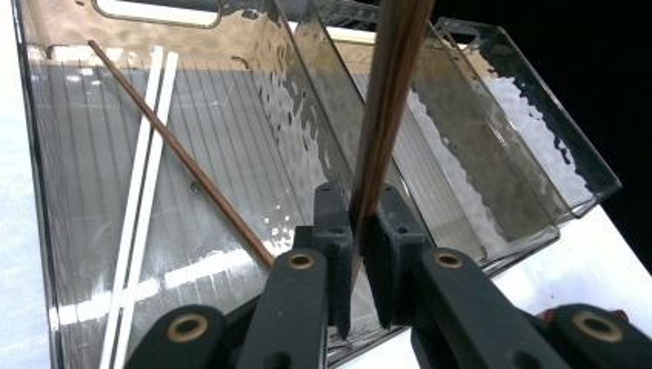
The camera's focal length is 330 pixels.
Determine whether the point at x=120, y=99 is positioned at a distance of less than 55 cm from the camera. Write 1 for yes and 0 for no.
1
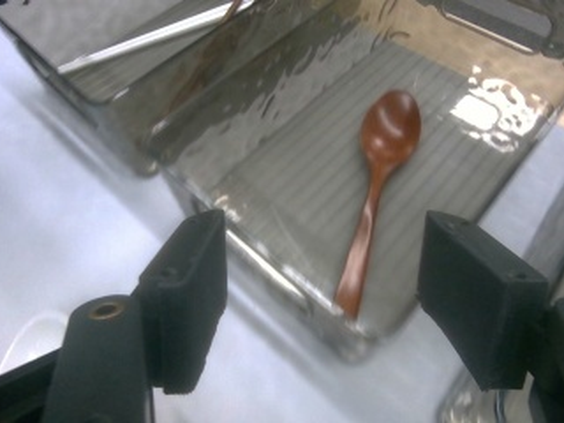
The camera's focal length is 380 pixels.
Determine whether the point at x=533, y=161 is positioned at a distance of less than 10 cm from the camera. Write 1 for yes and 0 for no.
0
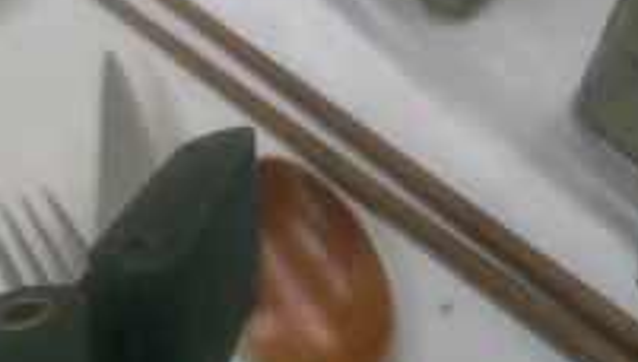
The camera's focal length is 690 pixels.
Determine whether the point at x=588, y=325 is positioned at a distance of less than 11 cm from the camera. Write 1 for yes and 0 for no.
0
